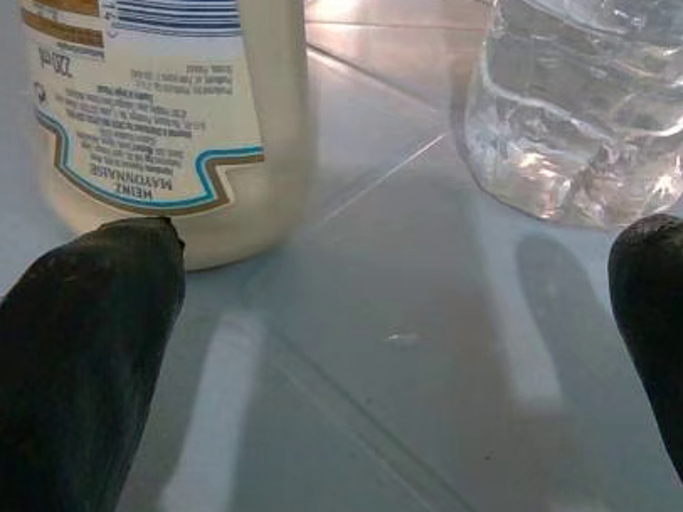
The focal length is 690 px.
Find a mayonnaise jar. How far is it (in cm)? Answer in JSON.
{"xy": [155, 24], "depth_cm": 10.9}
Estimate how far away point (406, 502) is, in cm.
10.8
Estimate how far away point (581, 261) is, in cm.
16.1
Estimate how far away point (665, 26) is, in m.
0.14
